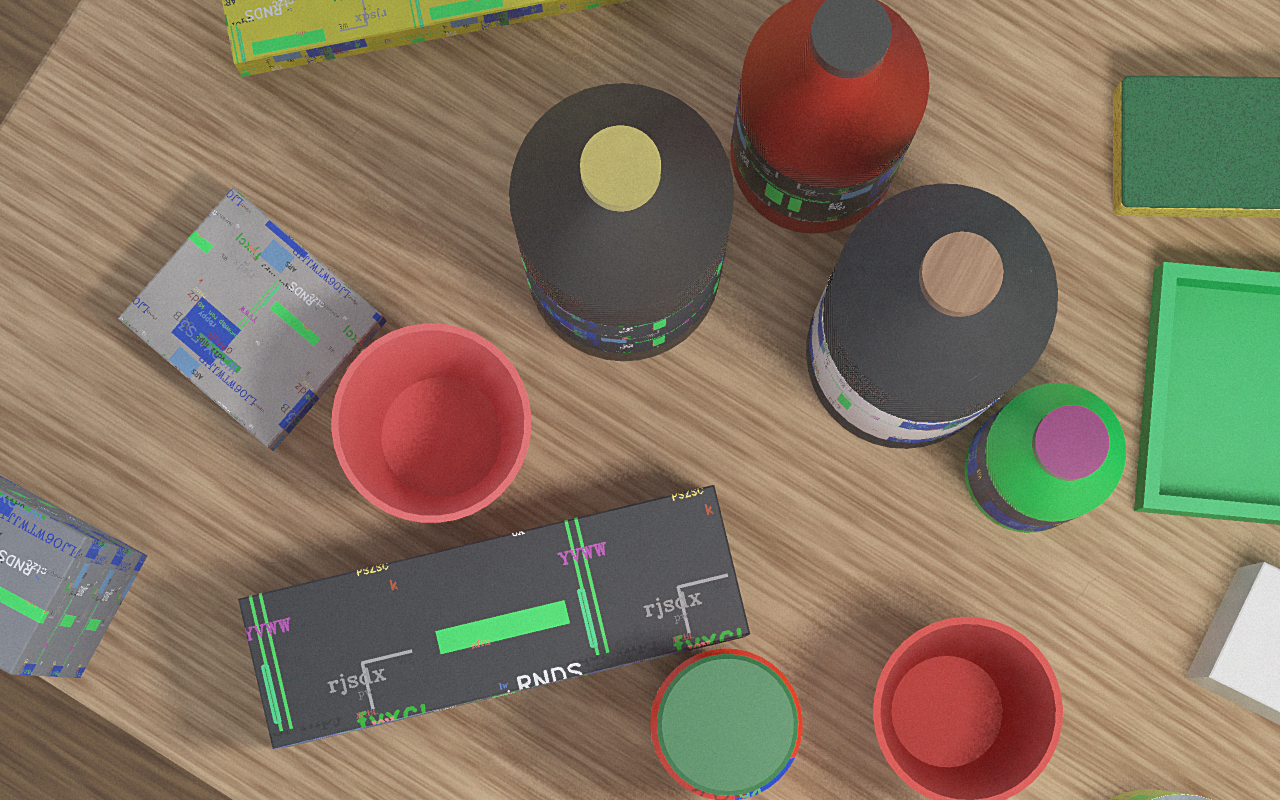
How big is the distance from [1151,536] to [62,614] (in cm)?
49.0

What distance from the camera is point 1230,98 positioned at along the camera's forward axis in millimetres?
1668

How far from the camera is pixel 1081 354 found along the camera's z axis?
1.70 meters

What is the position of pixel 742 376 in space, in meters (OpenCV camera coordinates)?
(0.046, -0.011, 1.694)

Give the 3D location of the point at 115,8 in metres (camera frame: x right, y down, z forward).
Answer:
(-0.239, -0.178, 1.708)

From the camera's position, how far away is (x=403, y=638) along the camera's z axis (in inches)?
63.65

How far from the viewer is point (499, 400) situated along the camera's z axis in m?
1.67

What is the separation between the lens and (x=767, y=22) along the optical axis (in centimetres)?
151.6

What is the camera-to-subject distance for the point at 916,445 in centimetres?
167.5

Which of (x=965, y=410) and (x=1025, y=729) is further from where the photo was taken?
(x=1025, y=729)

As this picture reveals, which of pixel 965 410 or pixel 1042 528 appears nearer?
pixel 965 410

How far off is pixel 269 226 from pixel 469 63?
0.12 metres

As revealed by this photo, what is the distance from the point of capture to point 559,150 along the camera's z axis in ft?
4.71

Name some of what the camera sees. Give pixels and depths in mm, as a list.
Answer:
- box (253, 319): 1669 mm
- cup (968, 710): 1678 mm

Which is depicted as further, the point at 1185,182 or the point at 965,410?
the point at 1185,182

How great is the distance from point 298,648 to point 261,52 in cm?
26.8

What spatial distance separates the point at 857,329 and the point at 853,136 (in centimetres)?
8.6

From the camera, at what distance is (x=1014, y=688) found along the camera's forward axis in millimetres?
1644
